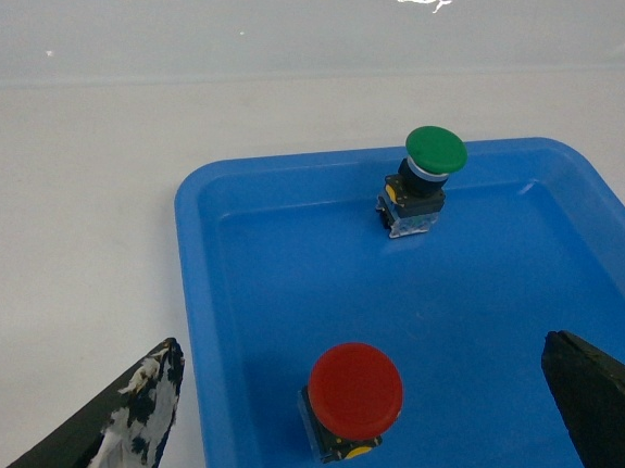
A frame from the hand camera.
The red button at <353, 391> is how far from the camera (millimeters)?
174 millimeters
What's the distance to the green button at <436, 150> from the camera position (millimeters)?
269 millimeters
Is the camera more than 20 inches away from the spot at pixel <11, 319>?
No
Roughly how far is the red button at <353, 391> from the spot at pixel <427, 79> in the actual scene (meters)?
0.382 meters
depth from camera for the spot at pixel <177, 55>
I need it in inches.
15.9 inches
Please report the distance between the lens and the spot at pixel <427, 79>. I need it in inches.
18.2 inches
